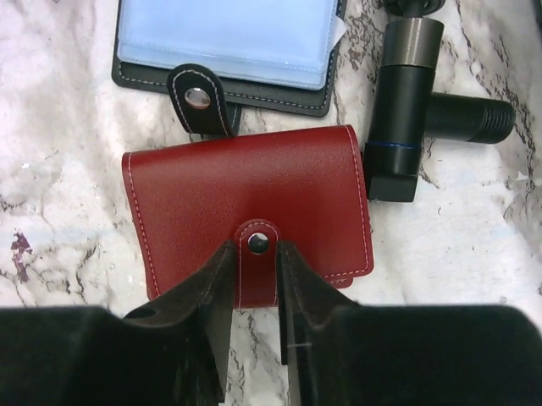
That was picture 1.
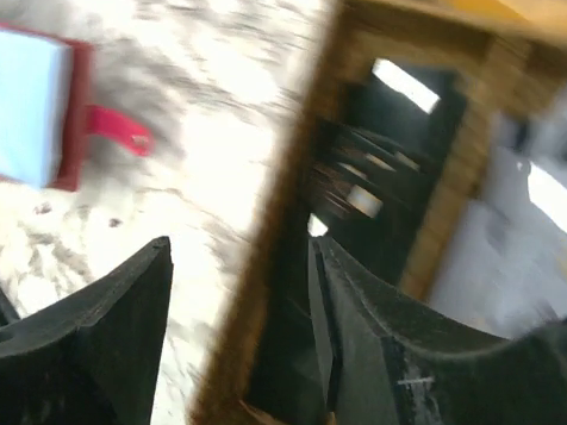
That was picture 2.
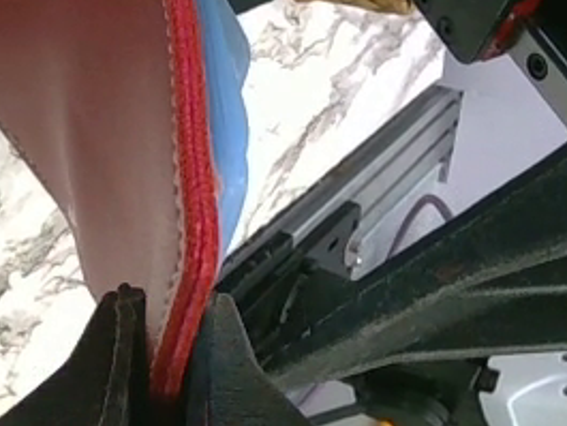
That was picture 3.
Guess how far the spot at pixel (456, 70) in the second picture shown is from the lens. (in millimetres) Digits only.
249

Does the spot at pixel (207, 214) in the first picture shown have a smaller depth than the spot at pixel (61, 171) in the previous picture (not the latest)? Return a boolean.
True

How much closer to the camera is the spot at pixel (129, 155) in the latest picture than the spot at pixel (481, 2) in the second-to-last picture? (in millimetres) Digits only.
118

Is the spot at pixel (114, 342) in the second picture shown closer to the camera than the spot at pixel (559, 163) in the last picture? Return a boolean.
True

